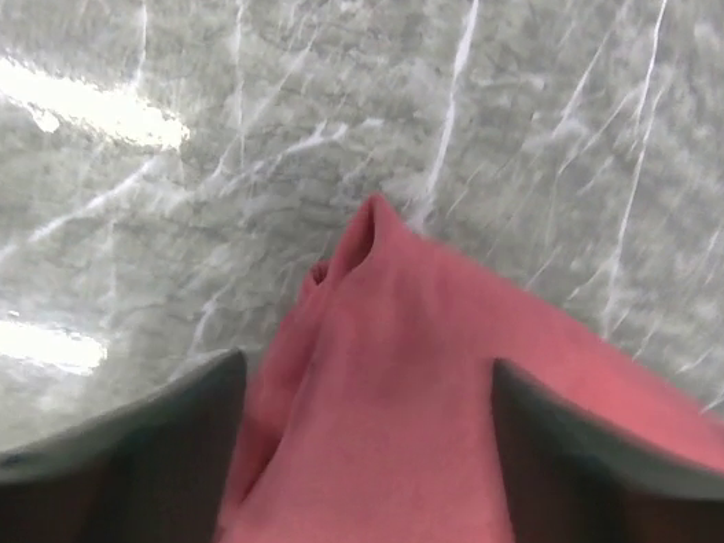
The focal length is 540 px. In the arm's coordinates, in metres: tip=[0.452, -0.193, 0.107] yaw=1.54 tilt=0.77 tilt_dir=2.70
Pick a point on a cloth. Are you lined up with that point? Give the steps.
Cloth: pixel (364, 516)
Where the gripper would land if it went straight down: (304, 309)
Error right in the picture ≈ 0.026 m
Error up in the picture ≈ -0.097 m
Picture right, in the arm's axes = (cos(yaw), sin(yaw)) = (cos(1.54), sin(1.54)) = (0.031, 1.000)
Picture up, in the arm's axes = (-sin(yaw), cos(yaw)) = (-1.000, 0.031)
Move = error right · picture right + error up · picture up = 0.026 · (0.031, 1.000) + (-0.097) · (-1.000, 0.031) = (0.098, 0.023) m
Target = tip + move = (0.452, -0.193) + (0.098, 0.023) = (0.550, -0.170) m
Length of the move = √(0.098² + 0.023²) = 0.101 m
Lined up (within 0.02 m)? 0.101 ≥ 0.02, so no
